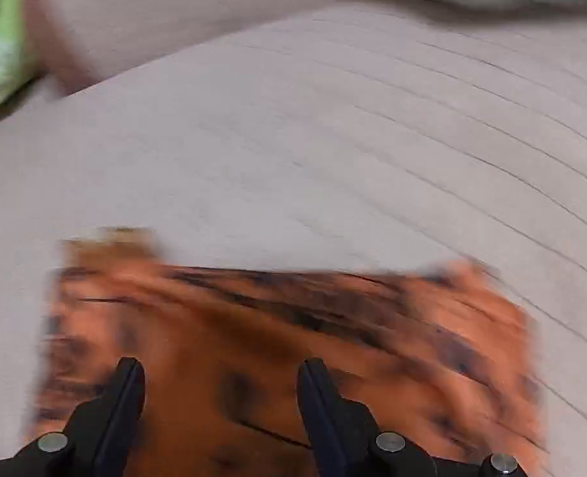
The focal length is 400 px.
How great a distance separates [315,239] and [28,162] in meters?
0.387

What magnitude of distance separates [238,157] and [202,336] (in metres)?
0.171

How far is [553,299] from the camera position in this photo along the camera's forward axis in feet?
0.664

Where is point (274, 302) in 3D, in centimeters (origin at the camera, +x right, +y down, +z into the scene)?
(-1.0, 3.3, 20.7)

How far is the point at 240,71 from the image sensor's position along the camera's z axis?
38.8 cm

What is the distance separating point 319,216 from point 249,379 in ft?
0.417

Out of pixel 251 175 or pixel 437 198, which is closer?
pixel 437 198

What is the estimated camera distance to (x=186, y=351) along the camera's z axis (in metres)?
0.193

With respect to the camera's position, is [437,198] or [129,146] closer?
[437,198]

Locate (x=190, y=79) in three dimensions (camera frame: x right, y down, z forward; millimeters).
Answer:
(-107, -177, 407)

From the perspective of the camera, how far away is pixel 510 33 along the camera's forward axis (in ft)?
1.048

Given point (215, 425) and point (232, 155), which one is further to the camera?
point (232, 155)

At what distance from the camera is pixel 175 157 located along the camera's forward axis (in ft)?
1.124

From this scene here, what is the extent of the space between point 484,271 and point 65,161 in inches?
16.55

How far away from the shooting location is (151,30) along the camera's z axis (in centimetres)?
42.3

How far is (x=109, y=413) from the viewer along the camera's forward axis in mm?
79

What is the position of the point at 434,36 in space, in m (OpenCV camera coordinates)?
(0.147, -0.196, 0.342)

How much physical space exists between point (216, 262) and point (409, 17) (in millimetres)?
323

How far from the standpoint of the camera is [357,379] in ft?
0.574

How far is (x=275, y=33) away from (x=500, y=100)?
0.835 feet

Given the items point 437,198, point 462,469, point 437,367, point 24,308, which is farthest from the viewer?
point 24,308

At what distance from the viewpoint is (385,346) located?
0.181 meters

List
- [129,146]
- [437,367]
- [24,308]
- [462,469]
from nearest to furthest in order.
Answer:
[462,469]
[437,367]
[24,308]
[129,146]
